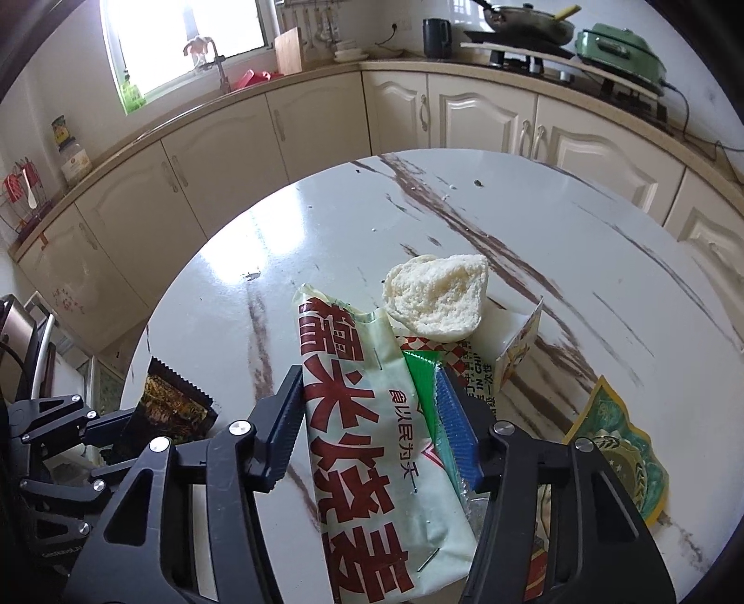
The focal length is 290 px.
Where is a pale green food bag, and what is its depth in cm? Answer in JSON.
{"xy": [368, 418], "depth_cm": 10.2}
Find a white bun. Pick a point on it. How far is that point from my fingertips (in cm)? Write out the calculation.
Where the fingertips would meet: at (370, 378), depth ≈ 12.9 cm
White bun: at (437, 302), depth ≈ 14.0 cm
Ahead = object depth − fingertip depth = 14.0 − 12.9 = 1.1 cm
Right of the fingertips ≈ 3.4 cm
Down from the fingertips ≈ -3.5 cm
Distance = √(ahead² + right² + down²) = √(1.1² + 3.4² + (-3.5)²) = 5.0 cm
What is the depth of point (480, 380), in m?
0.13
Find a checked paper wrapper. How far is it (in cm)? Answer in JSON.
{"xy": [470, 358], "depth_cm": 13.2}
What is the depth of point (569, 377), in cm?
12.8
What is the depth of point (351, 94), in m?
1.03
